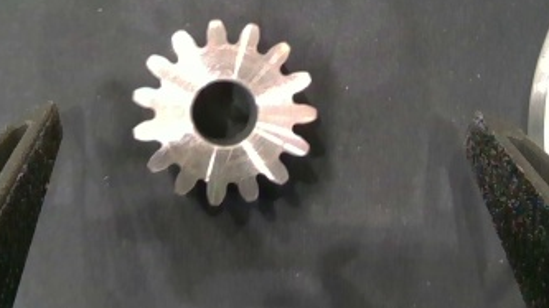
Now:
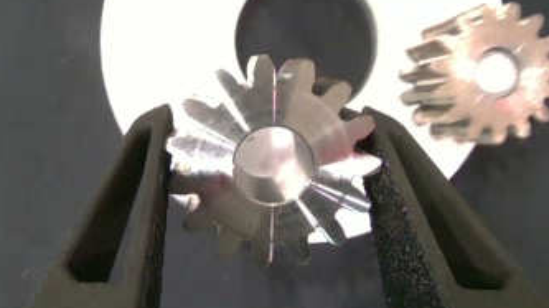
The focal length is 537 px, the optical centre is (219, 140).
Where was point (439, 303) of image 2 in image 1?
on the gripper
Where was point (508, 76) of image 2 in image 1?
out of view
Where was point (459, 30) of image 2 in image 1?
out of view
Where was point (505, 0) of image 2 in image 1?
out of view
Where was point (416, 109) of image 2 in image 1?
out of view
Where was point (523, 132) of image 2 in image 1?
out of view
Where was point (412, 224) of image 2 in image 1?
on the gripper
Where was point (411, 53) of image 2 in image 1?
out of view
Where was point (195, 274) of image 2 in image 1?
out of view
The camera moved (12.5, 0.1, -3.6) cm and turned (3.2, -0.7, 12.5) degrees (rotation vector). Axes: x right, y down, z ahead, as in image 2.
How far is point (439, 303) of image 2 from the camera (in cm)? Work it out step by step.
In image 1: it moves with the camera, so can't triangulate
Depth ≈ 7.6 cm
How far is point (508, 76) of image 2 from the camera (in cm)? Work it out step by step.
In image 1: out of view, so can't triangulate
Depth ≈ 15.9 cm
